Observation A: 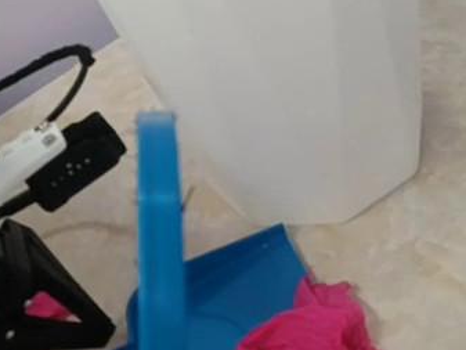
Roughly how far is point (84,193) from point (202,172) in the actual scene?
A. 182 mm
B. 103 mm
B.
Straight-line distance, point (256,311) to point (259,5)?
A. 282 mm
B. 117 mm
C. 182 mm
C.
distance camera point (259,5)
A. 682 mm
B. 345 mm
B.
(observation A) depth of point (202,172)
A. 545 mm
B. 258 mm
A.
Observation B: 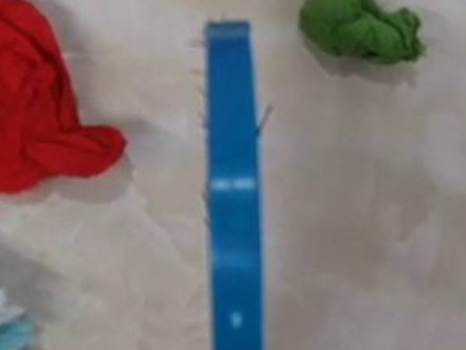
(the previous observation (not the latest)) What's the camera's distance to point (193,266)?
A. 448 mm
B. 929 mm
A.
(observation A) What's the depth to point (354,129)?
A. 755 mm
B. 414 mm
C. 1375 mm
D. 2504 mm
B.
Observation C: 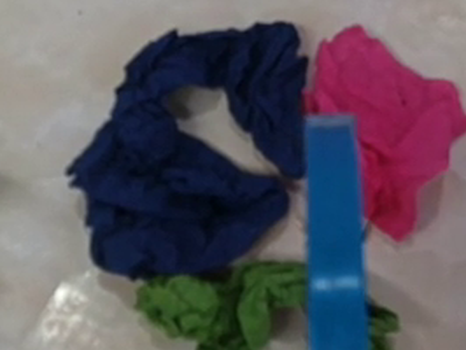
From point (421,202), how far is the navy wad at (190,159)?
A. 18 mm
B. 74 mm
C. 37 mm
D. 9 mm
B.
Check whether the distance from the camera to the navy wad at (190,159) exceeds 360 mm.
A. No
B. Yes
A.
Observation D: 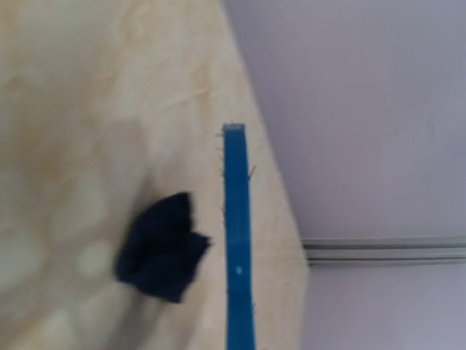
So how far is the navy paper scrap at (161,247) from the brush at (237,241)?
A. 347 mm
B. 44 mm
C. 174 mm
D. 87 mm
D.
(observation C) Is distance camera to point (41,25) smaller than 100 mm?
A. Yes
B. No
B.
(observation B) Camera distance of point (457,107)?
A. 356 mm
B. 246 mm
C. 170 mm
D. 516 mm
B.
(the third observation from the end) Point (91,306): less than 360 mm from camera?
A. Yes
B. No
A.
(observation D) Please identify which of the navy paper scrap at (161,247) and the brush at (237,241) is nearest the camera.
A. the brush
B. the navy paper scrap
A.
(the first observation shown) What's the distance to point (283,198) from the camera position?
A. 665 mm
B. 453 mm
B.
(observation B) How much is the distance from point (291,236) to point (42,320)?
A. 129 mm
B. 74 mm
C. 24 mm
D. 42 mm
B.
